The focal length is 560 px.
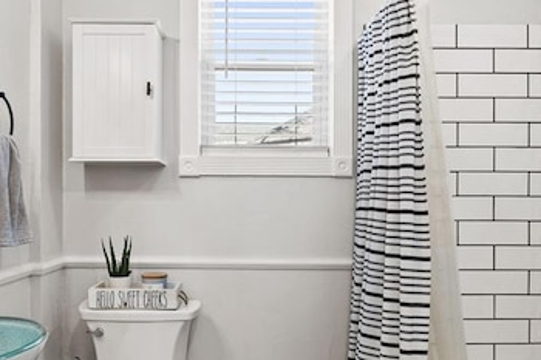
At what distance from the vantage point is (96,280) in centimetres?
248

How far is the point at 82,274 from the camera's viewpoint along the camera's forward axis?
2.48 meters

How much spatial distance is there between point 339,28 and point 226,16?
20.1 inches

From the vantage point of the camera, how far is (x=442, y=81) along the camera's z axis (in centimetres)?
252

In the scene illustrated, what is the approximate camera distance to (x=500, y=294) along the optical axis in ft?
8.14

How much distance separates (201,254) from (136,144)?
1.89ft

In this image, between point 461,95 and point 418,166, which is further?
point 461,95

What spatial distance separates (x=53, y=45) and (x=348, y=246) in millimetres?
1562

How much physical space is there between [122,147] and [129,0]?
0.71 metres

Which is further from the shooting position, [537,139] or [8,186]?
[537,139]

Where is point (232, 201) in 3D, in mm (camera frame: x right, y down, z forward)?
(-173, 99, 2524)

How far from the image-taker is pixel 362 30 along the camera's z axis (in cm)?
255

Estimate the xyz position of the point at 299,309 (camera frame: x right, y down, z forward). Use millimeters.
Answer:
(126, 585, 2518)

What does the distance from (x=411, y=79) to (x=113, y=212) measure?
140 centimetres

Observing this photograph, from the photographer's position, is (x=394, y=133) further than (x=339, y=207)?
No

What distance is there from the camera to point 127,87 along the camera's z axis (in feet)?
7.59

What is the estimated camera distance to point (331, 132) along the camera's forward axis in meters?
2.56

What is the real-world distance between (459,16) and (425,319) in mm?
1453

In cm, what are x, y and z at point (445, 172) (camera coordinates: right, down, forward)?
(57, -2, 188)

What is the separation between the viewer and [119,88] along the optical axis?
90.9 inches

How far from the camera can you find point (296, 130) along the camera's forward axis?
2.58 meters
